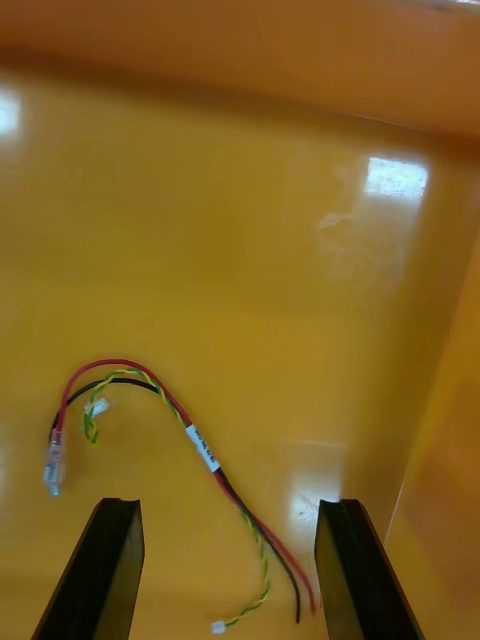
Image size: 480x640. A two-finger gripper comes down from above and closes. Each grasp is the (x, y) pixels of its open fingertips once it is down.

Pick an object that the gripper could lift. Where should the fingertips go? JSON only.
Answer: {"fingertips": [[24, 457], [89, 458]]}

